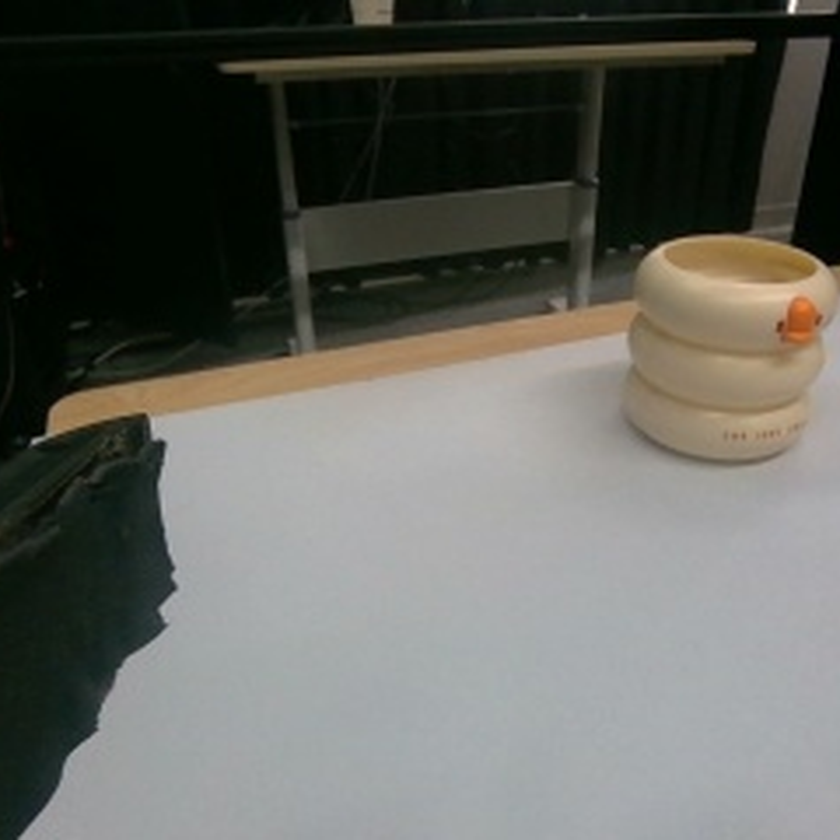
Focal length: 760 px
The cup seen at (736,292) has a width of 0.097 m.
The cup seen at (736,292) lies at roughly 0.364 m from the camera.
